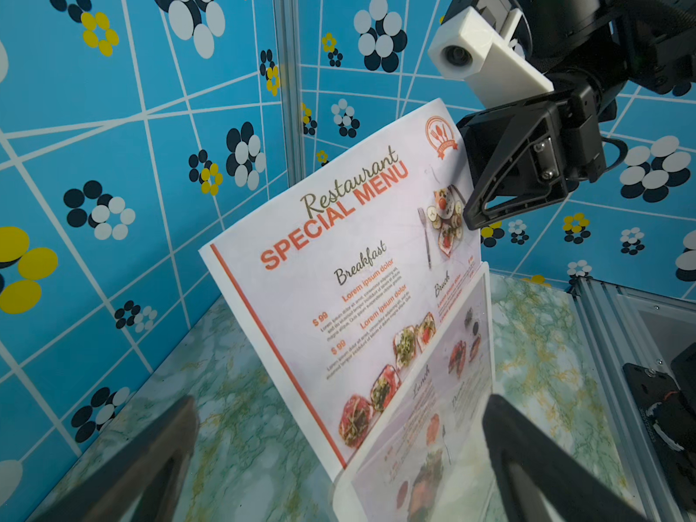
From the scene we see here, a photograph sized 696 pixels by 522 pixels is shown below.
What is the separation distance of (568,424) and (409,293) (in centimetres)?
46.6

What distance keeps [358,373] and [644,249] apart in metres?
0.791

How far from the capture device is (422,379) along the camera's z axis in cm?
20.4

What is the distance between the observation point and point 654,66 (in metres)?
0.214

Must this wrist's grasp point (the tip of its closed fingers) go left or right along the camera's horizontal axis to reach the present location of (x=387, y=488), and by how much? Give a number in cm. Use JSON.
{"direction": "right", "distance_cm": 2.8}

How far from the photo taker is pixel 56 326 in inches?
12.89

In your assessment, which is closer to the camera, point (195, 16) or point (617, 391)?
point (195, 16)

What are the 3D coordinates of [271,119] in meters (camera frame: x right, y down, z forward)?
(-0.167, -0.291, 0.616)

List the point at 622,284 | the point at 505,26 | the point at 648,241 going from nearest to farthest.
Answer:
the point at 505,26, the point at 648,241, the point at 622,284

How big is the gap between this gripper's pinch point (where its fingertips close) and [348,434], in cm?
6.6

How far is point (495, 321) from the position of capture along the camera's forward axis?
2.003 ft

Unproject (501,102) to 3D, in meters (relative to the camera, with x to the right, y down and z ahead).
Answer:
(0.122, -0.119, 0.233)

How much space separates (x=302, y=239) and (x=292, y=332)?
40 mm

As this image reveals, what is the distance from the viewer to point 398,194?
179 millimetres

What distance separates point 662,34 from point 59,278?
58.2 centimetres

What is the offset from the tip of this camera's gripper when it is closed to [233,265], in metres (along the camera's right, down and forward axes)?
(-0.043, -0.044, 0.020)

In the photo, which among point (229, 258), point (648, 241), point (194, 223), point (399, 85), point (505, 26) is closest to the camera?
point (229, 258)

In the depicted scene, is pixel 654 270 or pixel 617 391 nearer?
pixel 617 391

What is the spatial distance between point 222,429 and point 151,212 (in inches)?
12.34

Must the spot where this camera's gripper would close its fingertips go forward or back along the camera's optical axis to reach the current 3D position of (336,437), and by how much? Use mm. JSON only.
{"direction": "forward", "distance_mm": 48}

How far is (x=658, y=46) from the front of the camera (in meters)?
0.207

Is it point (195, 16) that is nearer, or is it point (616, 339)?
point (195, 16)

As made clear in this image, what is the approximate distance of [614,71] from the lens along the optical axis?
0.238 m

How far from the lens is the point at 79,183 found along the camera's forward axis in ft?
1.011

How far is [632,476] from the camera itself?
0.433m

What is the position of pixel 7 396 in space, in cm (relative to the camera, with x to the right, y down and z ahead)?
(-36.3, 13.5, 30.1)

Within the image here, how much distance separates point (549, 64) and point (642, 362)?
23.14 inches
